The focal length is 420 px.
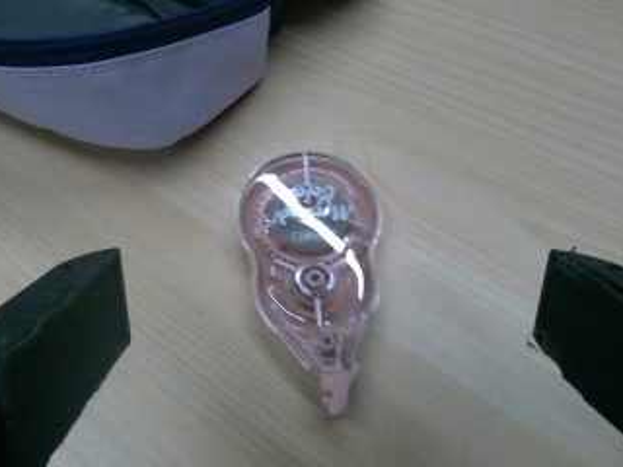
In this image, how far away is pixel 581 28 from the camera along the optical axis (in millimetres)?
231

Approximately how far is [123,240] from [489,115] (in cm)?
16.5

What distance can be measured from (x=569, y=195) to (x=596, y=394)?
0.398 ft

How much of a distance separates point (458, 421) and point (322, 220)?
2.96 inches

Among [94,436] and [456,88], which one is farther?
[456,88]

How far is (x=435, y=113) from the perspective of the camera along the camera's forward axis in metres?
0.194

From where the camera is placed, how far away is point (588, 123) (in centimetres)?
19.4

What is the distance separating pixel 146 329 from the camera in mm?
137

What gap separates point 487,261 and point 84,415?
0.467 feet

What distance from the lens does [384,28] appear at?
22.6cm

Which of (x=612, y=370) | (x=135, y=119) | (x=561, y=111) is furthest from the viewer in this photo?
(x=561, y=111)

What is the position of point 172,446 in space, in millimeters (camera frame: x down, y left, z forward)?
(62, 40, 120)

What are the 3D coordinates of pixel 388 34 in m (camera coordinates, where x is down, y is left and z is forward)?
(-0.105, -0.040, 0.224)

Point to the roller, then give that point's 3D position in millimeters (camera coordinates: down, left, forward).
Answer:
(310, 263), at (10, 0, 141)

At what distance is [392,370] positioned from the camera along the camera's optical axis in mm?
134

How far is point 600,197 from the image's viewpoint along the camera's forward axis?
0.172 m

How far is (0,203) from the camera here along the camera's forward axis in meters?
0.161

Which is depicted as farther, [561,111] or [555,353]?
[561,111]
